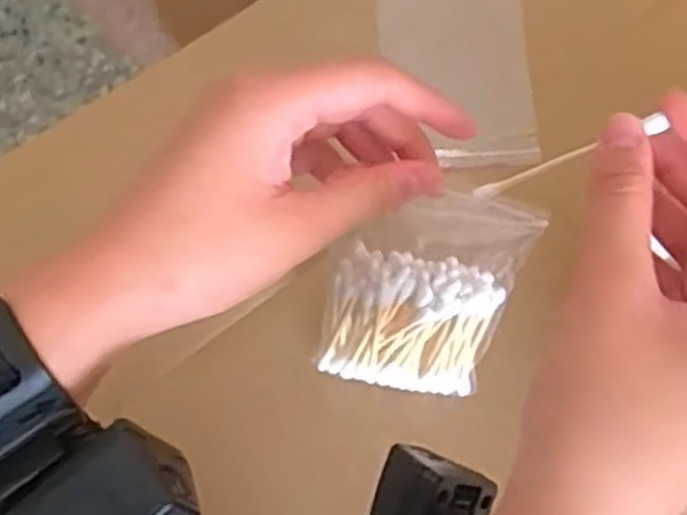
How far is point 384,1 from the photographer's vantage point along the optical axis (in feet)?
1.493

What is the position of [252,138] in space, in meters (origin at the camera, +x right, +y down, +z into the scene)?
(-0.028, -0.036, 0.248)

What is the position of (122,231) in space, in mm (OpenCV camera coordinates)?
(-66, -8, 245)

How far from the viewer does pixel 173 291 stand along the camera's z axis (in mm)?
247

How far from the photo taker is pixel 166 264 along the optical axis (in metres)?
0.244

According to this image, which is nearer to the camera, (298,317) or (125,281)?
(125,281)

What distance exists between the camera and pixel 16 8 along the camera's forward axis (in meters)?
1.041

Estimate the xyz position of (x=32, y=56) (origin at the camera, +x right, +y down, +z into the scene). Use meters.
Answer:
(-0.380, -0.246, 0.997)

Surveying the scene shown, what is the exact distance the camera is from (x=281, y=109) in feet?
0.812

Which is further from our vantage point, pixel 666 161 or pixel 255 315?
pixel 255 315

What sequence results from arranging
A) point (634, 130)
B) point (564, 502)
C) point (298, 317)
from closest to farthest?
point (564, 502), point (634, 130), point (298, 317)

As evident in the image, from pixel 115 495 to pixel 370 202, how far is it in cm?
11.8

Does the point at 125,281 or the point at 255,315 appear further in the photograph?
the point at 255,315

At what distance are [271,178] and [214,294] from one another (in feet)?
0.130

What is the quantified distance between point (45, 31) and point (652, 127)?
0.944 m

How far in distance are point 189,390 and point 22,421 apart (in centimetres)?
13.0

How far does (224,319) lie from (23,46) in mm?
765

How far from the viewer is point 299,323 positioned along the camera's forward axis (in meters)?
0.381

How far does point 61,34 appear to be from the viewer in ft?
3.342

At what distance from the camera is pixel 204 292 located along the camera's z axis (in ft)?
0.821

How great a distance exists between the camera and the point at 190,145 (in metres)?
0.249

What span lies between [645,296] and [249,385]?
0.202 m

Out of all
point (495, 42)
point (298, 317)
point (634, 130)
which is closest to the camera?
point (634, 130)
